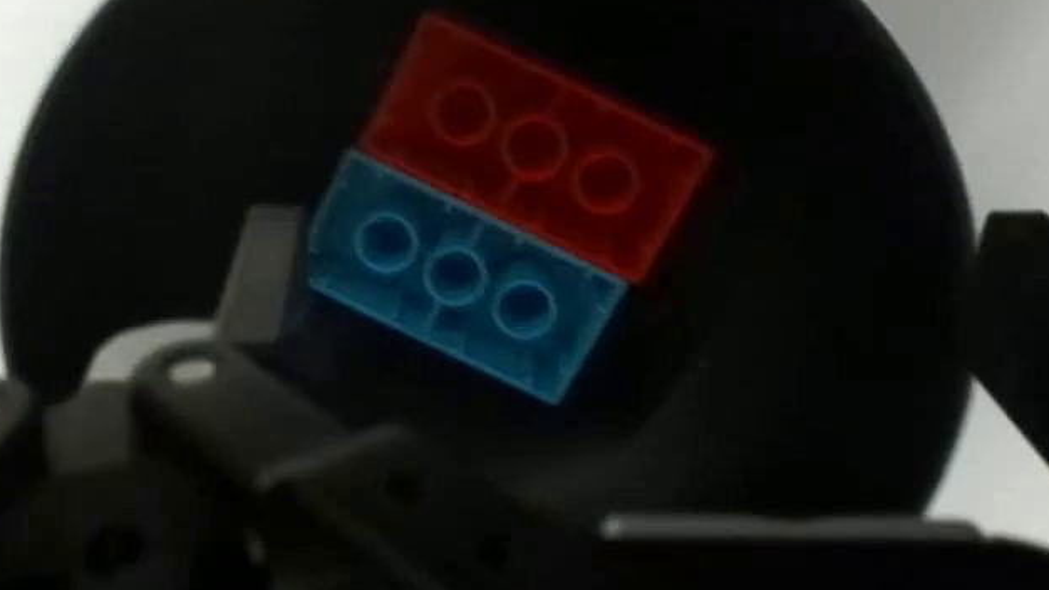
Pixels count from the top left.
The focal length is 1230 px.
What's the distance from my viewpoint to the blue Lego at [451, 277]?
It's 25.6 cm away.
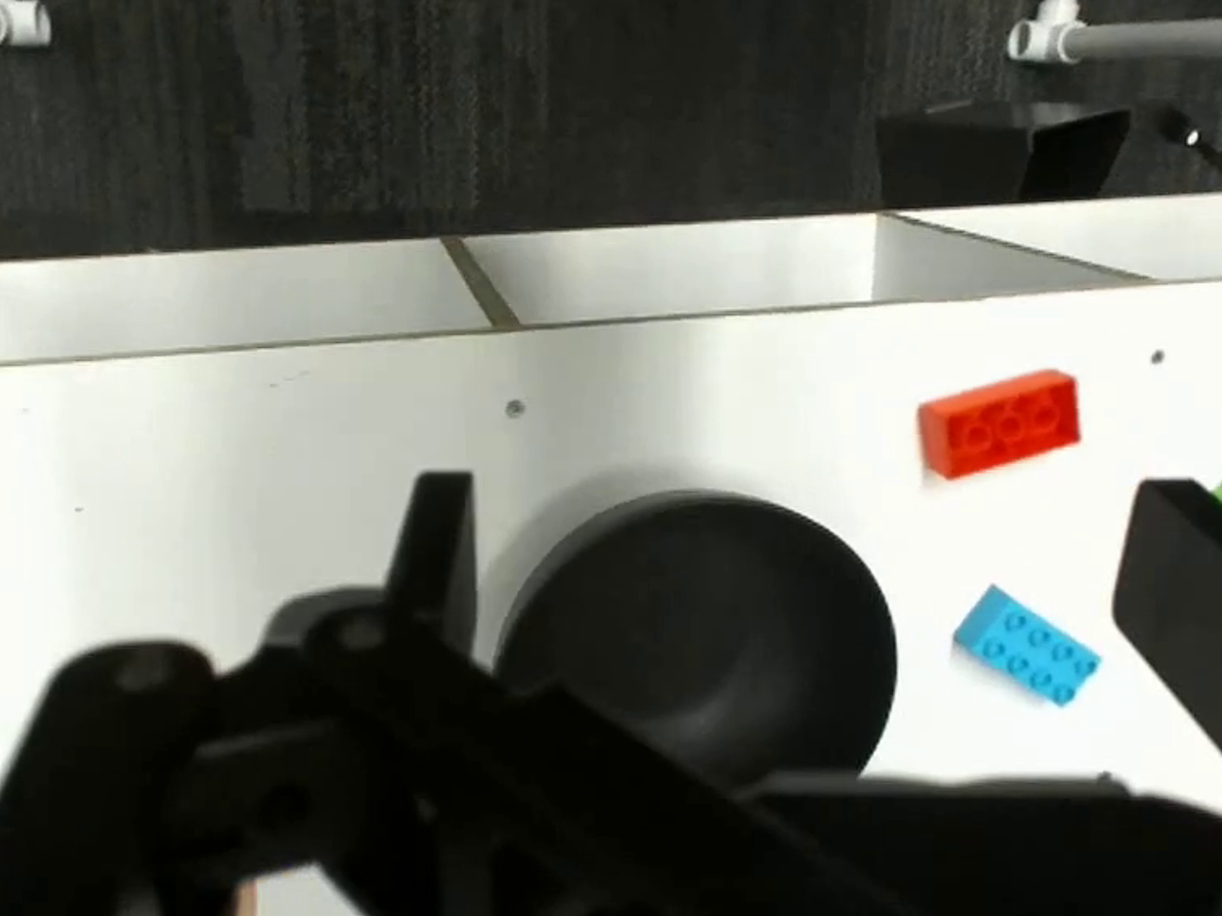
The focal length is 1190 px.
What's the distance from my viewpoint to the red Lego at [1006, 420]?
It's 53.1 cm away.
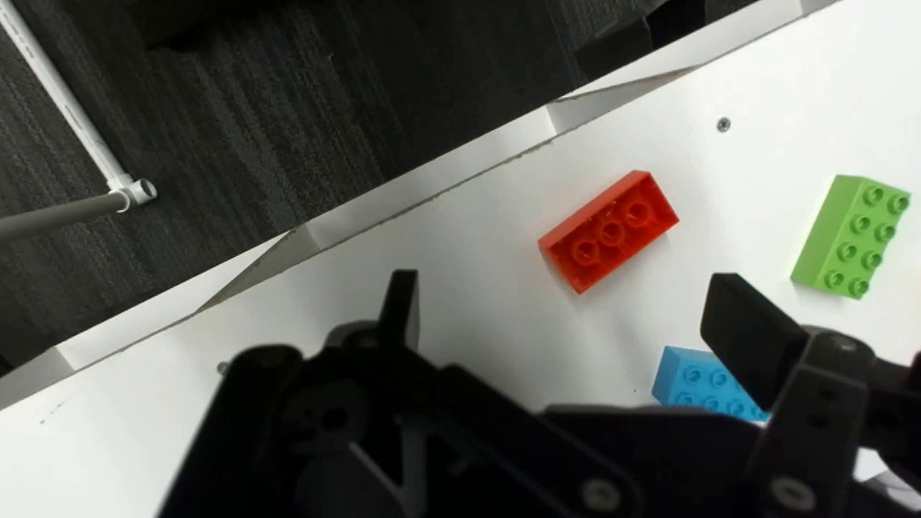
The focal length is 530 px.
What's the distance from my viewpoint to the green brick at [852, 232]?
It's 28.8 cm away.
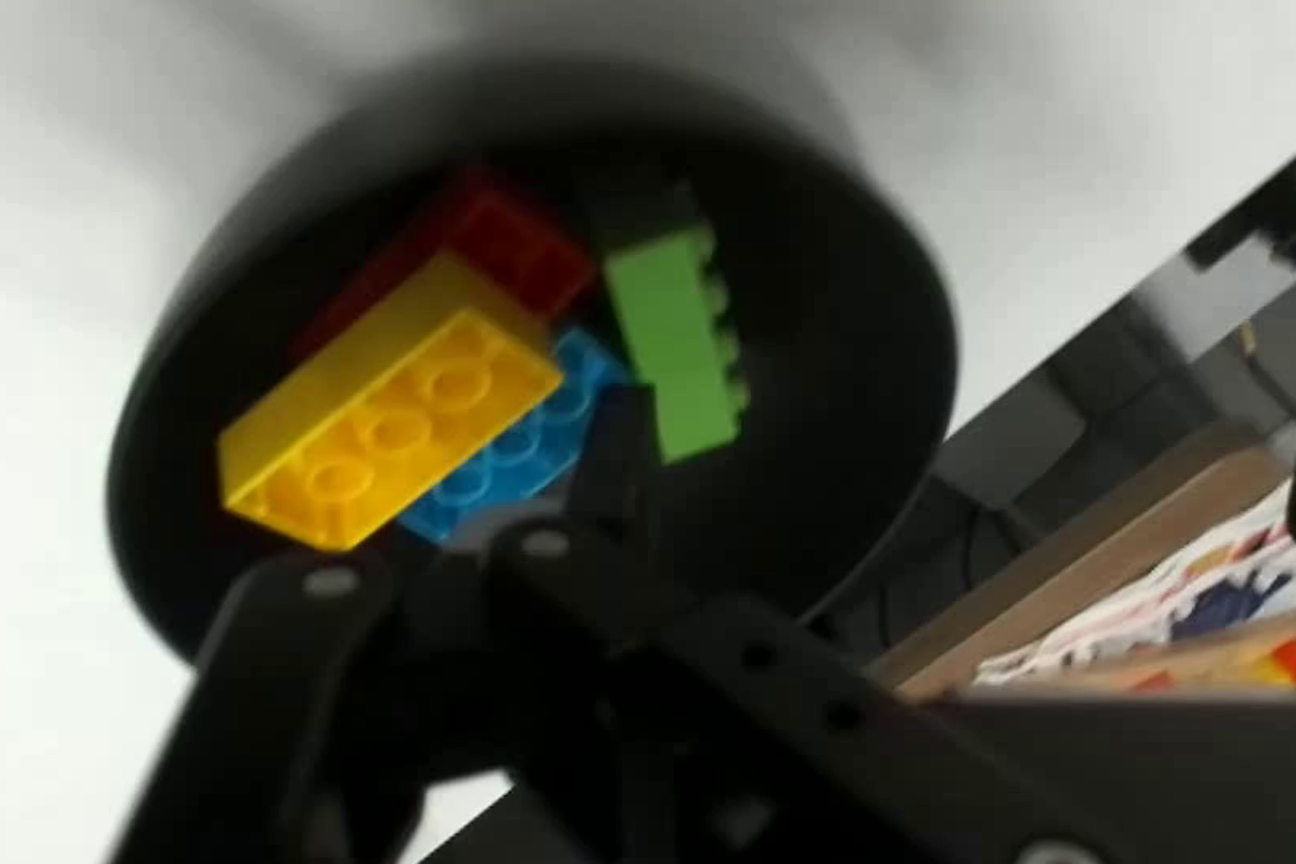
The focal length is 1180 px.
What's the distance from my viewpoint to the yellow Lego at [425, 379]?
It's 22.2 cm away.
